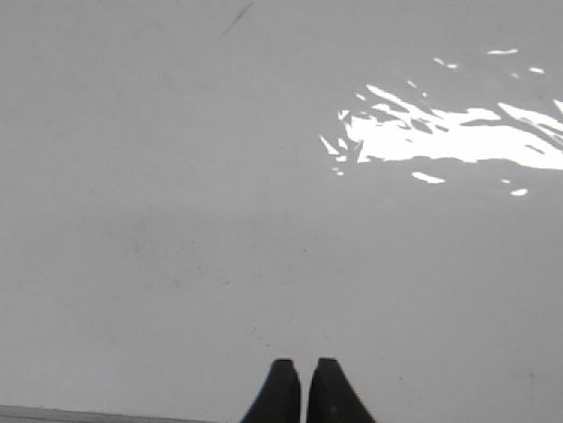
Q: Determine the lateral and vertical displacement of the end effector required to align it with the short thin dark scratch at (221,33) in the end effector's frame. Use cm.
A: left by 3; up by 7
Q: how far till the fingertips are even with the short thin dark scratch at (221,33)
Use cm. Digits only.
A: 10
